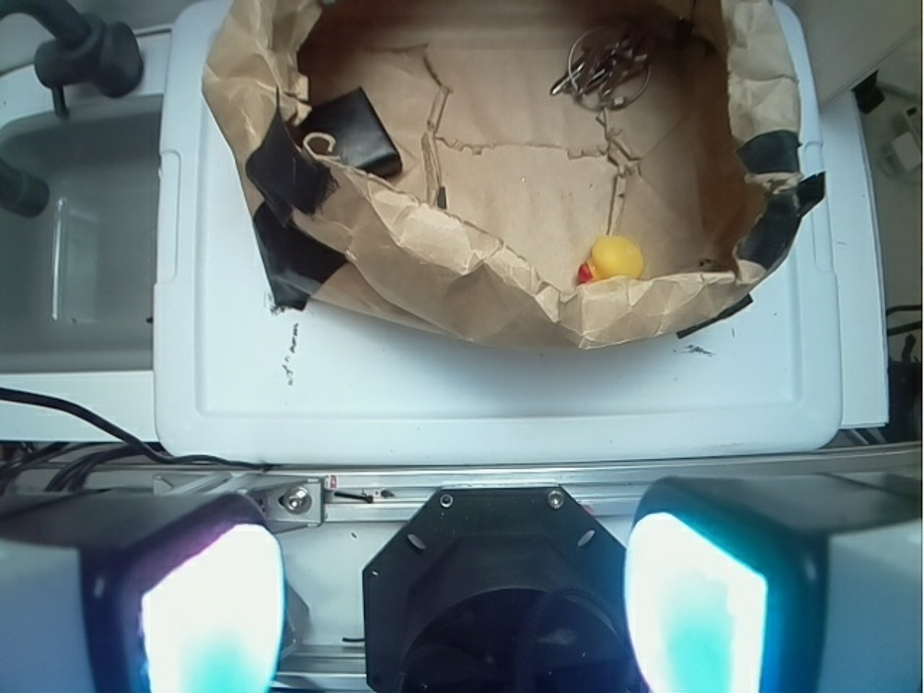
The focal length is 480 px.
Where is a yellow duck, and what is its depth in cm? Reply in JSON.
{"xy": [614, 259], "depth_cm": 27.3}
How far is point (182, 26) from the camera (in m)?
0.28
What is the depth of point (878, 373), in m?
0.28
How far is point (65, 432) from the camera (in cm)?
27.2
